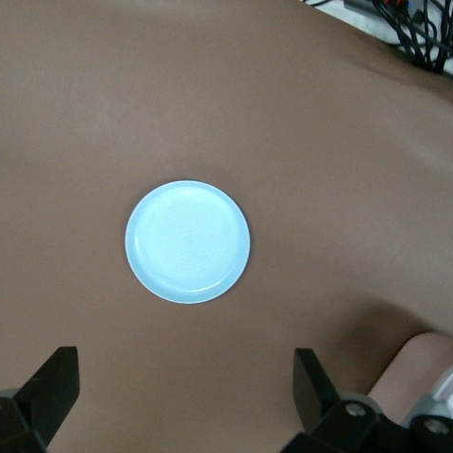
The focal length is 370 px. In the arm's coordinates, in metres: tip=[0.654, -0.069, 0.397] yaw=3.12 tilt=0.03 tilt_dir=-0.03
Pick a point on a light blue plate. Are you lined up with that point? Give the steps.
Light blue plate: at (188, 233)
Where the gripper would land: (209, 248)
Offset right in the image: about -0.033 m
Offset up in the image: about 0.023 m
Image right, in the arm's axes = (cos(yaw), sin(yaw)) = (cos(3.12), sin(3.12)) = (-1.000, 0.022)
Image up, in the arm's axes = (-sin(yaw), cos(yaw)) = (-0.022, -1.000)
Move = offset right * image right + offset up * image up = -0.033 * (-1.000, 0.022) + 0.023 * (-0.022, -1.000) = (0.032, -0.024) m
Target = tip + move = (0.654, -0.069) + (0.032, -0.024) = (0.686, -0.093) m
Length of the move = sqrt(0.032^2 + (-0.024)^2) = 0.040 m
Lined up (within 0.02 m)? 0.040 >= 0.02, so no
